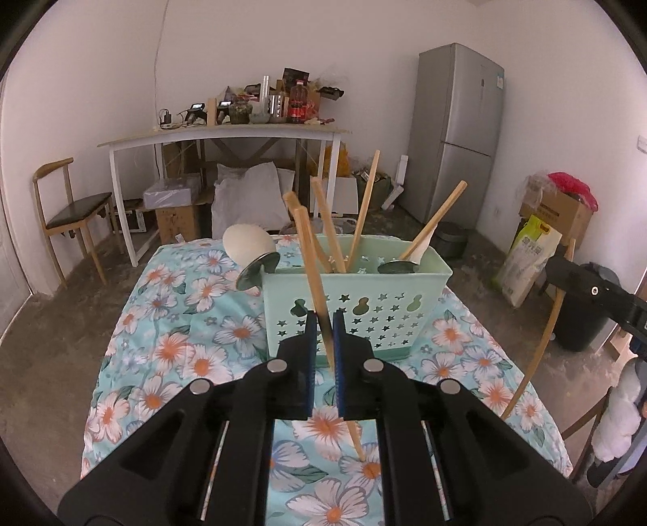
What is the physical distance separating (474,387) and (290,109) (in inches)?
57.77

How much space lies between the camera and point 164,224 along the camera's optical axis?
115.1 cm

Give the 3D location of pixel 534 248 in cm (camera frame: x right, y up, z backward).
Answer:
(120.7, 5.0, -104.9)

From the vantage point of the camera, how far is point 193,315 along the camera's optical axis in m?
0.294

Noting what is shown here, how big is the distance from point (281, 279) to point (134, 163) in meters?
2.264

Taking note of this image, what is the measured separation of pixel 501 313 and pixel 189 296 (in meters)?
1.445

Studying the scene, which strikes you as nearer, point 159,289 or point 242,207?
point 159,289

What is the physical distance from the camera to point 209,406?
0.060 meters

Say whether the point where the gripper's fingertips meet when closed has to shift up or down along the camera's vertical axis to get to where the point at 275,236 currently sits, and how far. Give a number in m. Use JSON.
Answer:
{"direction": "up", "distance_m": 0.076}

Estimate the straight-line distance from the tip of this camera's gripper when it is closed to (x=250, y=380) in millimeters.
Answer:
64

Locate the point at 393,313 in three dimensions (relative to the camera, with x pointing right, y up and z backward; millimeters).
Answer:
(70, -58, -243)

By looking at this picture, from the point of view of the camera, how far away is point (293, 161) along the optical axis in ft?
5.664

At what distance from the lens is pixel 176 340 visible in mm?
251

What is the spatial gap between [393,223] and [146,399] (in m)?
2.019

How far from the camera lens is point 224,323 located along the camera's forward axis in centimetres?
29.0

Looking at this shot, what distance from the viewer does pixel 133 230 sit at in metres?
1.423

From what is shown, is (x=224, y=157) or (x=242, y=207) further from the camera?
(x=224, y=157)

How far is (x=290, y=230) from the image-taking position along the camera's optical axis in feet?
4.506

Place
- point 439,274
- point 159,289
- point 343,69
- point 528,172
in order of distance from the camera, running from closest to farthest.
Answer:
1. point 439,274
2. point 159,289
3. point 528,172
4. point 343,69

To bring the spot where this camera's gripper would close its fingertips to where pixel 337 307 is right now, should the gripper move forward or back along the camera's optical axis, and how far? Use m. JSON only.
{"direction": "forward", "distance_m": 0.095}

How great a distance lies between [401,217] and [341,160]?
737mm

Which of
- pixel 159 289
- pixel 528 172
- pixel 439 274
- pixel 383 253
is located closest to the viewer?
pixel 439 274

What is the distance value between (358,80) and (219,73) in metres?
1.242

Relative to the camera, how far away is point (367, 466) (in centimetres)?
16.6

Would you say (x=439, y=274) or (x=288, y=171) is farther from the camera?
(x=288, y=171)

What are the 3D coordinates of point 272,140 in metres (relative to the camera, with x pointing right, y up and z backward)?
(-0.401, 0.893, -1.722)

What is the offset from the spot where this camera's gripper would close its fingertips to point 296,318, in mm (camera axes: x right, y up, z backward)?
(-27, -22, -96)
